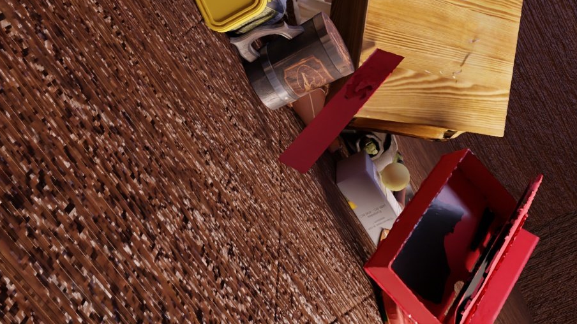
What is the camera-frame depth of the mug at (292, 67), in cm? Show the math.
Edge pixels: (251, 86), (342, 39)
True size across the line of sight: about 12.0 cm
Size in the image = sqrt((342 - 251)^2 + (86 - 39)^2) = 102 px
Focal length: about 590 px
Distance = focal length * true size / size in the image = 590 * 12.0 / 102 = 69.4 cm
